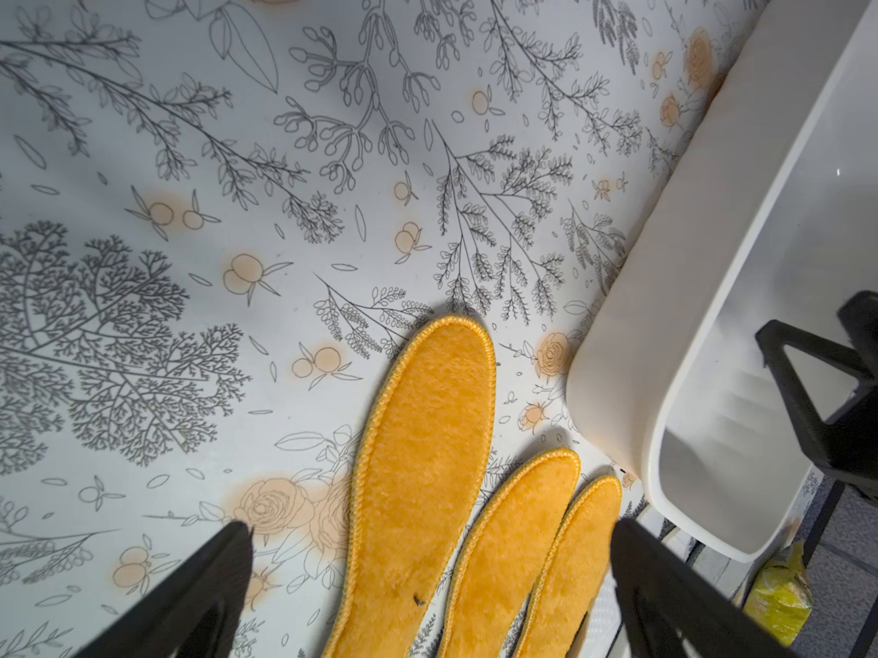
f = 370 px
1. fingertips to the orange insole near (426, 442), forward component along the tool axis only? Roughly is fine. Write numbers in words.
Eight centimetres.
